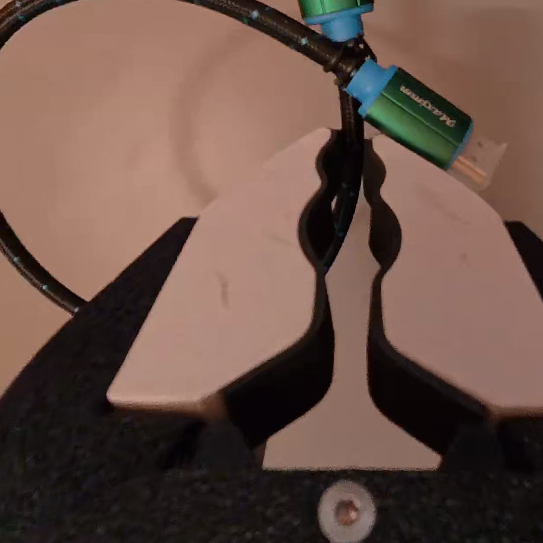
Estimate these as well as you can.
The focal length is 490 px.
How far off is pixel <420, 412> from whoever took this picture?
73 mm

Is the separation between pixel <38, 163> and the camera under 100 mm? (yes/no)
no

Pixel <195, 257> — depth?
89 mm

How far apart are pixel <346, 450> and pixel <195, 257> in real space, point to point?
292 mm

